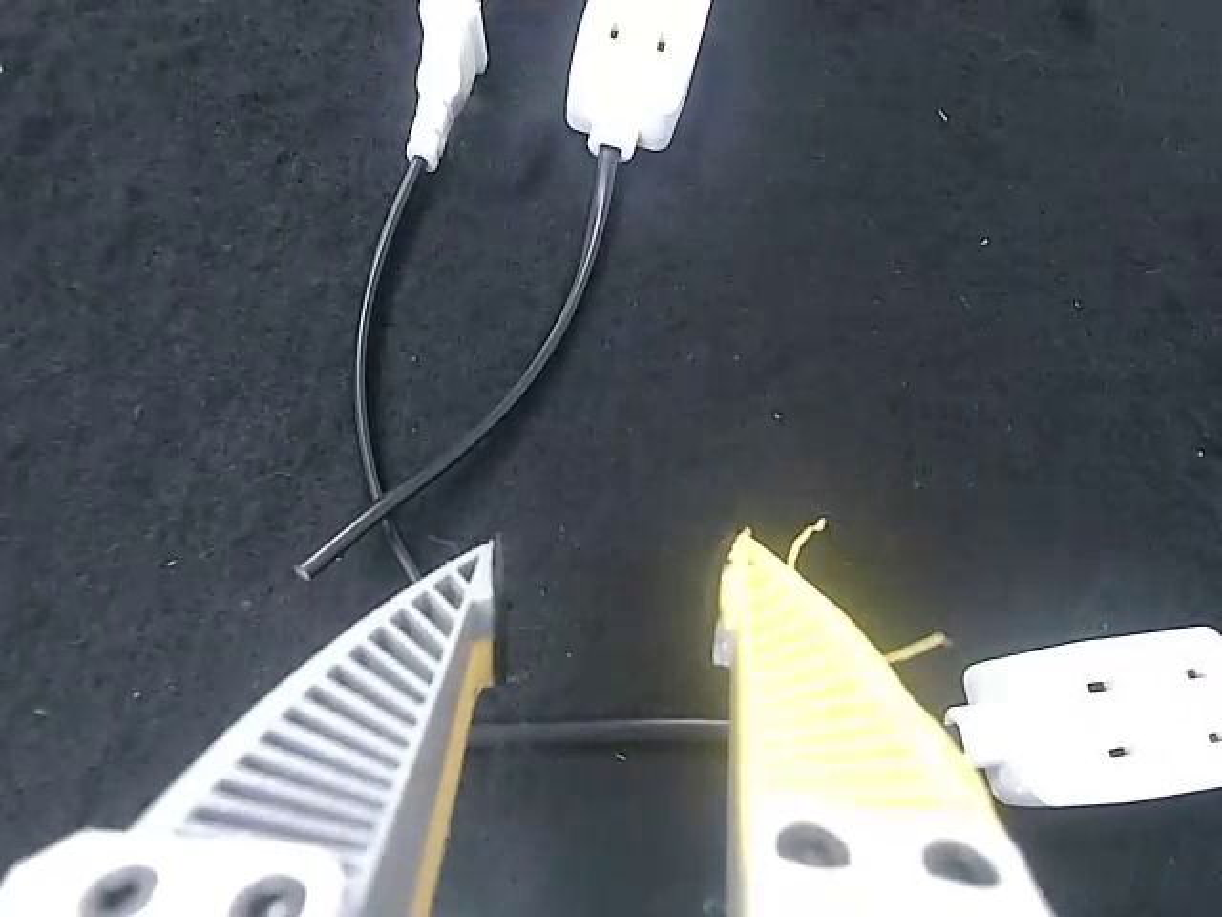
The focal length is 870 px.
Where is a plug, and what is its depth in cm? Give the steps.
Location: (638, 46)
Edge pixels: (573, 57), (688, 86)
Span in the image = sqrt((688 - 573)**2 + (86 - 57)**2) = 119 px
Physical span ~ 3.1 cm
Depth = focal length * physical span / span in the image = 870 * 3.1 / 119 = 22.7 cm
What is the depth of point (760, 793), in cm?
8.3
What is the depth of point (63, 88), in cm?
23.3
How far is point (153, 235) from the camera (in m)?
0.217
